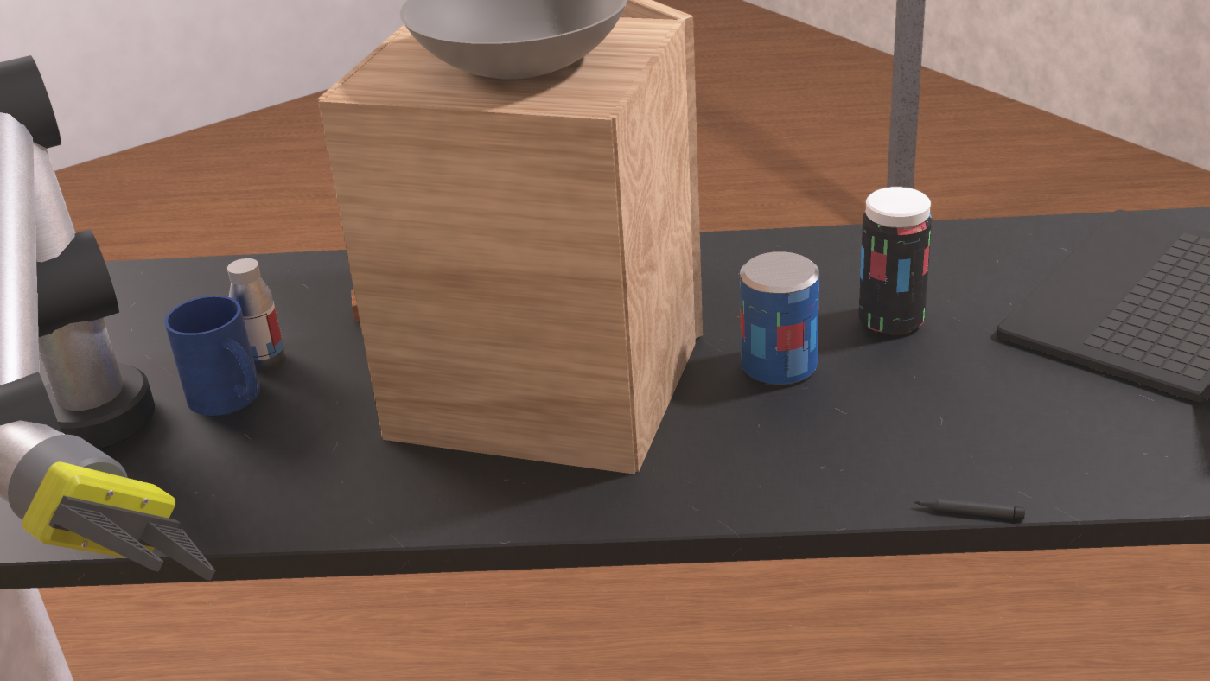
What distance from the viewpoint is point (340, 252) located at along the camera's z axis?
159.6cm

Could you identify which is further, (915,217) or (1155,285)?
(1155,285)

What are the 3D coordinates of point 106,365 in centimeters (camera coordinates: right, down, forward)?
(-46.9, 2.3, 128.9)

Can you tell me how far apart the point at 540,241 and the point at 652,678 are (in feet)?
4.322

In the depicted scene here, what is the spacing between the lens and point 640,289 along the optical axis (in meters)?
1.154

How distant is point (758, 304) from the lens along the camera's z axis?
1.268 meters

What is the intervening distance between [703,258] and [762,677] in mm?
970

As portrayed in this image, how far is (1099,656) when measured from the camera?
2233 millimetres

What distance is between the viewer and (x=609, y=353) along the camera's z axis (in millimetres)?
1149

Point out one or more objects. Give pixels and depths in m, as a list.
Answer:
- bottle (257, 314): 1.356 m
- can (779, 318): 1.267 m

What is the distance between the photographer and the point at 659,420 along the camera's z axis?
126.9 centimetres

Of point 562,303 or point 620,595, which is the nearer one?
point 562,303

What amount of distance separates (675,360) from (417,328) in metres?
0.258

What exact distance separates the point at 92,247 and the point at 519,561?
0.482 meters

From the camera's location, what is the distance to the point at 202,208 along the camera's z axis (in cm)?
383.7

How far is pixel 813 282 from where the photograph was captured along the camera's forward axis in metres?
1.264

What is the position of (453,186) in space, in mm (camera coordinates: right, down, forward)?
(-122, -124, 1104)

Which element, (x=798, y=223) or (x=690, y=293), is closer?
(x=690, y=293)
